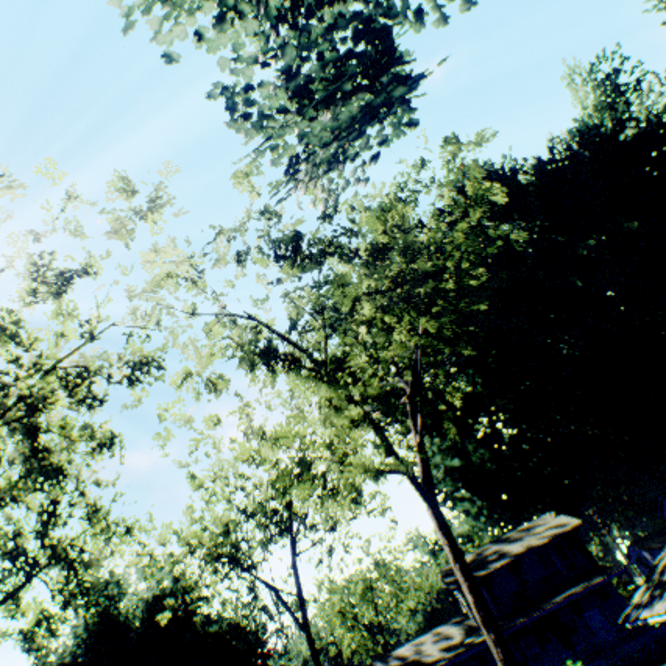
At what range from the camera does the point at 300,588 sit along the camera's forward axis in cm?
5110

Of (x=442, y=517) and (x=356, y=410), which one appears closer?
(x=356, y=410)

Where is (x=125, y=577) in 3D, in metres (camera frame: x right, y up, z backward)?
(-23.33, -26.57, -56.82)

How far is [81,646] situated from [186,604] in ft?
40.4

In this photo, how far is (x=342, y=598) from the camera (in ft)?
251

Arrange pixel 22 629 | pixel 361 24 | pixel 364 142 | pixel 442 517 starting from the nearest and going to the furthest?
pixel 361 24
pixel 364 142
pixel 22 629
pixel 442 517

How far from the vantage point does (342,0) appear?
30.1 feet

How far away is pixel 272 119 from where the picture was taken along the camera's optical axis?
8.57 meters

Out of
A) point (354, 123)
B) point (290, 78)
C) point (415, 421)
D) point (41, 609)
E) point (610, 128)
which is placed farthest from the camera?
point (610, 128)

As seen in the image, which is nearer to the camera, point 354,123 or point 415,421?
point 354,123

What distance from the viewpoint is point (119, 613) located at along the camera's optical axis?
53.7 metres

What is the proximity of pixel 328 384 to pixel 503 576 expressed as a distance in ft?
105

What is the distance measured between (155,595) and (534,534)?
141 ft

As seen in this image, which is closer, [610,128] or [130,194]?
[130,194]

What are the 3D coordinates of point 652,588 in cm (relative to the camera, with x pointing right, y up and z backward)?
(559, -443, -1023)

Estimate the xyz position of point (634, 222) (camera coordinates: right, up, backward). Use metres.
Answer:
(20.47, 7.96, -36.11)

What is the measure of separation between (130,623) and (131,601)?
12.7 ft

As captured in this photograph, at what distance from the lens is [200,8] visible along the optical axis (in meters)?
8.53

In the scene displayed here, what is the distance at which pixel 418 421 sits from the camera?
2296cm

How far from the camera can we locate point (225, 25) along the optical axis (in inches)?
205

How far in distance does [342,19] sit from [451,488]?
32.5 m

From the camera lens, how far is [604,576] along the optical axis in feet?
123

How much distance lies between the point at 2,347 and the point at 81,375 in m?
4.33
